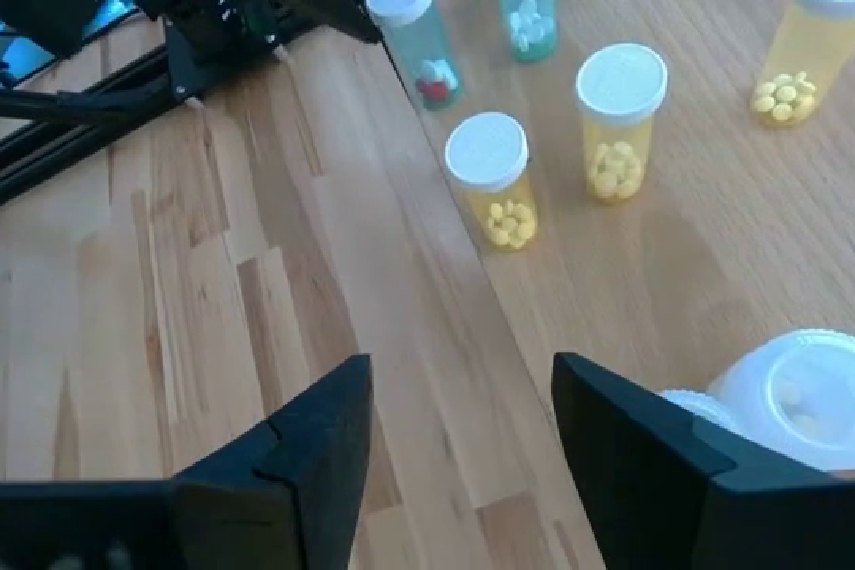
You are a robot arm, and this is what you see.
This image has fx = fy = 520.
Side of the white cap at <621, 86> with respect to the end effector: left or right?
1. left
2. right
2
To point the jaws dead-on at the yellow medicine bottle at <486, 141>, how much should they move horizontally and vertically in the end effector's frame?
1. right: 10 mm, then up: 41 mm
2. right: 10 mm, then down: 41 mm
1
